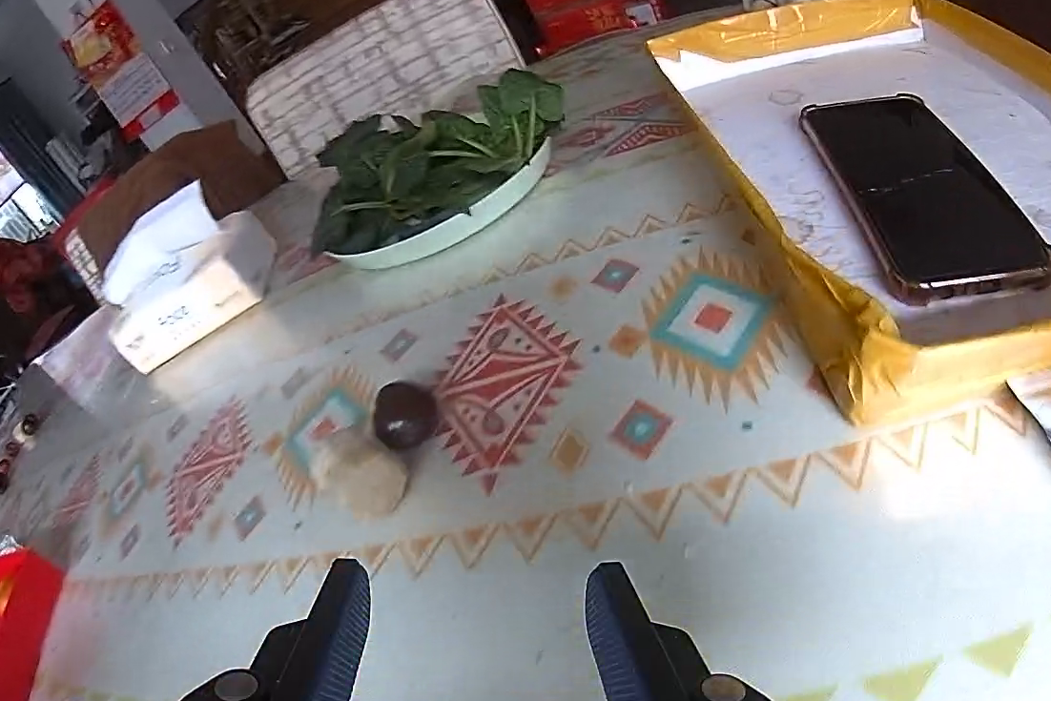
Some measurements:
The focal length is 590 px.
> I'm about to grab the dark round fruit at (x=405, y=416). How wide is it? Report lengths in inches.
1.0 in.
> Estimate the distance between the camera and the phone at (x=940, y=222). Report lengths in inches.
6.4 in.
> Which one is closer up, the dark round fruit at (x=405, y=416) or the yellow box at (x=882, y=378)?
The yellow box.
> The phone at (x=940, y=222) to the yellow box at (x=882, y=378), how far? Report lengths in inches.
4.1 in.
